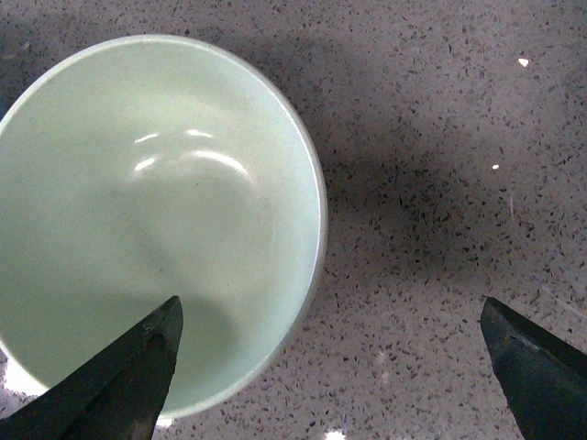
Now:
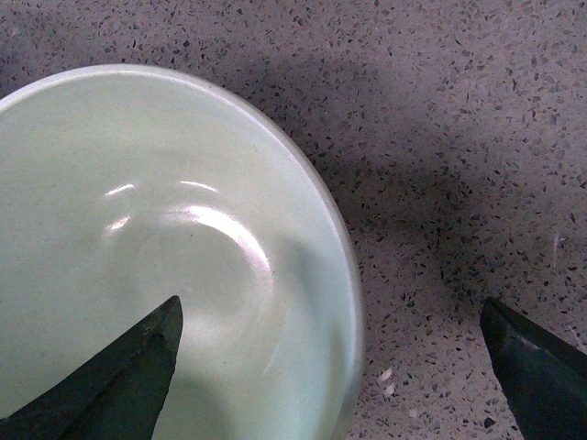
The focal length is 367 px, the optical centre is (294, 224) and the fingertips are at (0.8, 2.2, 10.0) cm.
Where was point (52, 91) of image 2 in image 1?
[89, 59]
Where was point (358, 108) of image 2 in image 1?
[327, 75]
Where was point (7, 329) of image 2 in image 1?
[50, 262]
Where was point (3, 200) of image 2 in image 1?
[46, 156]
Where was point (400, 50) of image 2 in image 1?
[359, 27]
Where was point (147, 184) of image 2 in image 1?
[162, 135]
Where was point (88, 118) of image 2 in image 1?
[116, 81]
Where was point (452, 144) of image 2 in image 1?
[404, 98]
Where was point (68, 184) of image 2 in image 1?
[99, 139]
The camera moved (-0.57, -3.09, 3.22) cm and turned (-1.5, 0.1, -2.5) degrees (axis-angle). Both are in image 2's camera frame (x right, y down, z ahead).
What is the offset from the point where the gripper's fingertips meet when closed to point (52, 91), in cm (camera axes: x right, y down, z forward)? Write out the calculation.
Same point in image 1: (89, 59)
Lens distortion: small
Corrected for the turn = (89, 59) rotated by (1.5, -0.1, 2.5) degrees = (93, 38)
Disparity in y = 38 − 91 = -53 px
Pixels from centre = 38 − 224 = -186 px
Depth = (focal length × move down − pixels from centre × move ahead) ÷ disparity = (367 × (-3.09) − (-186) × 3.22) ÷ (-53) = (-1134.03 − (-598.92)) ÷ (-53) = -535.11 ÷ (-53) = 10.1 cm
Right of the camera = (x − centre x) × depth ÷ focal length = (52 − 294) × 10.1 ÷ 367 = -6.7 cm
Down from the camera = (y − centre y) × depth ÷ focal length = (91 − 224) × 10.1 ÷ 367 = -3.7 cm
Offset = (right, down, depth) − fingertips = (-6.7, -3.7, 10.1) − (0.8, 2.2, 10.0) = (-7.5, -5.9, 0.1) cm
Would closing now pinch that exact spot? no
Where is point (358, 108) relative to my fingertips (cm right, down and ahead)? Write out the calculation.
Same point in image 1: (327, 75)
Lens distortion: small
Corrected for the turn = (327, 75) rotated by (1.5, -0.1, 2.5) degrees = (333, 65)
Disparity in y = 65 − 108 = -43 px
Pixels from centre = 65 − 224 = -159 px
Depth = (focal length × move down − pixels from centre × move ahead) ÷ disparity = (367 × (-3.09) − (-159) × 3.22) ÷ (-43) = (-1134.03 − (-511.98)) ÷ (-43) = -622.05 ÷ (-43) = 14.5 cm
Right of the camera = (x − centre x) × depth ÷ focal length = (358 − 294) × 14.5 ÷ 367 = 2.5 cm
Down from the camera = (y − centre y) × depth ÷ focal length = (108 − 224) × 14.5 ÷ 367 = -4.6 cm
Offset = (right, down, depth) − fingertips = (2.5, -4.6, 14.5) − (0.8, 2.2, 10.0) = (1.7, -6.8, 4.5) cm
Would closing now pinch that exact spot? no
